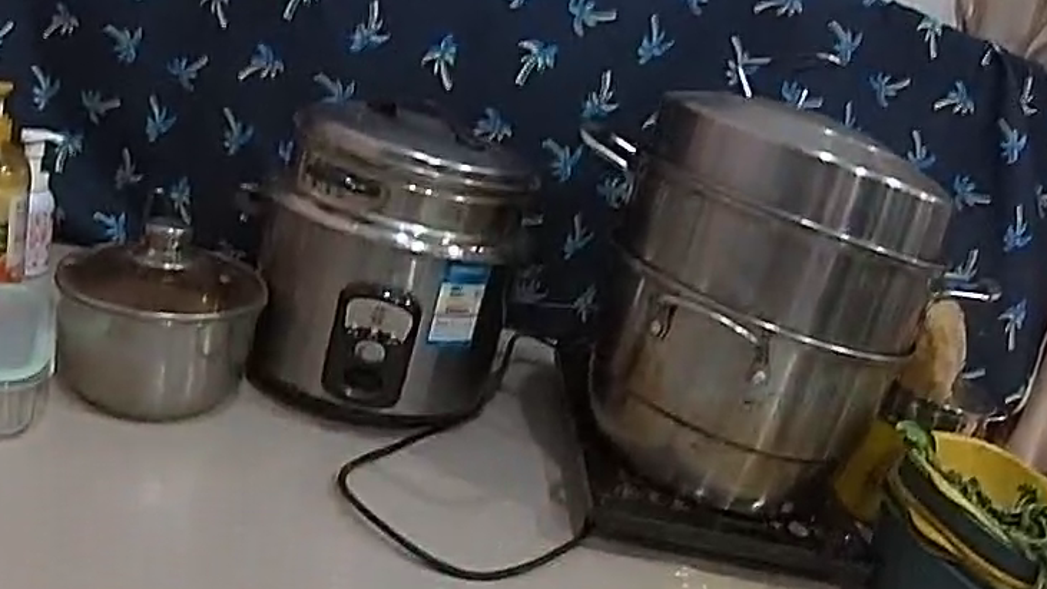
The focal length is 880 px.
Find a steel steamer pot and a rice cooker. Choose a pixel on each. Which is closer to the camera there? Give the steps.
Steel steamer pot: pixel (782, 248), depth ≈ 60.9 cm
Rice cooker: pixel (393, 230), depth ≈ 71.1 cm
Compare the depths: 60.9 < 71.1
Closer: steel steamer pot
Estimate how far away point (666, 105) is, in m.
0.684
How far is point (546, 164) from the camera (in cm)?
95.0
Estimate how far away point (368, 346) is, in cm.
74.2
